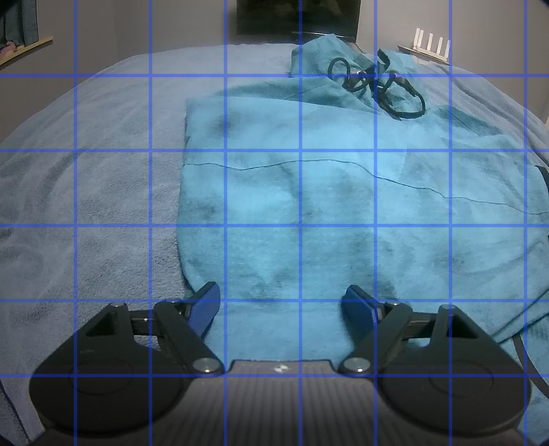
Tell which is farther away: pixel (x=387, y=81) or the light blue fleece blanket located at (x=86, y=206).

pixel (x=387, y=81)

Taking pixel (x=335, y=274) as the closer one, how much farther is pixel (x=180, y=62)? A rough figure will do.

16 in

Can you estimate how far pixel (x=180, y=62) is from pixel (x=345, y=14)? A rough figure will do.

52 in

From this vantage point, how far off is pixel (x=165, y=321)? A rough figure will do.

3 in

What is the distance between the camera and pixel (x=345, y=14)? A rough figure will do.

47 in

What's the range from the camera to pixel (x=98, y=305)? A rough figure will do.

6 in

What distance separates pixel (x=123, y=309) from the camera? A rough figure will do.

3 in

